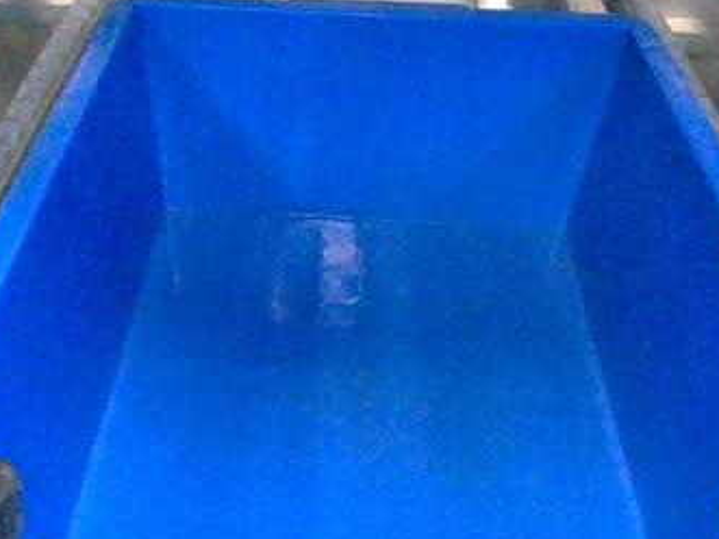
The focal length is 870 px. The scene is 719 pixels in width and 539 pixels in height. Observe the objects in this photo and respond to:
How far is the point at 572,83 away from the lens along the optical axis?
0.64m

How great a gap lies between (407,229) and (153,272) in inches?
8.06

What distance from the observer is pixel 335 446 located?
519 millimetres

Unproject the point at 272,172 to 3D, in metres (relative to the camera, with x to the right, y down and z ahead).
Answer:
(-0.069, -0.075, 0.680)

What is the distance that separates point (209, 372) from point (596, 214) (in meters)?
0.30

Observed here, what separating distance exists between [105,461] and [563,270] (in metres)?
0.37

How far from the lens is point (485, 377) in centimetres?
57.4

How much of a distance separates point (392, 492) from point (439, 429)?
5.9cm

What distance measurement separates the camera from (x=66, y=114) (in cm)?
49.8

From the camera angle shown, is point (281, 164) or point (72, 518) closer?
point (72, 518)

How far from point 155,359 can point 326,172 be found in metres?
0.21

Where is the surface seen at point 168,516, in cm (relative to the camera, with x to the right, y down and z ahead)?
(-10.6, 13.7, 47.0)

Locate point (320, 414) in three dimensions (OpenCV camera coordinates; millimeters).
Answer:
(-25, 90, 539)

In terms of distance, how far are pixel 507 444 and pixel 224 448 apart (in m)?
0.17

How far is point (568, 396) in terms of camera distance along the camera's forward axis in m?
0.56

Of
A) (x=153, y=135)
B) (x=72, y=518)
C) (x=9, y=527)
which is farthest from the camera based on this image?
(x=153, y=135)

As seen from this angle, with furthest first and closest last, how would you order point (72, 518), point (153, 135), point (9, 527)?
point (153, 135)
point (72, 518)
point (9, 527)

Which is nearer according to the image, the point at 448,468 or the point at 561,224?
the point at 448,468

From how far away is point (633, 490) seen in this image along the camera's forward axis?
1.651 feet

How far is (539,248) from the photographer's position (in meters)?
0.69

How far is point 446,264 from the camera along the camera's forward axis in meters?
0.67

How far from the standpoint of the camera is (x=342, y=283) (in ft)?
2.11

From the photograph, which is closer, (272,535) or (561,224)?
(272,535)
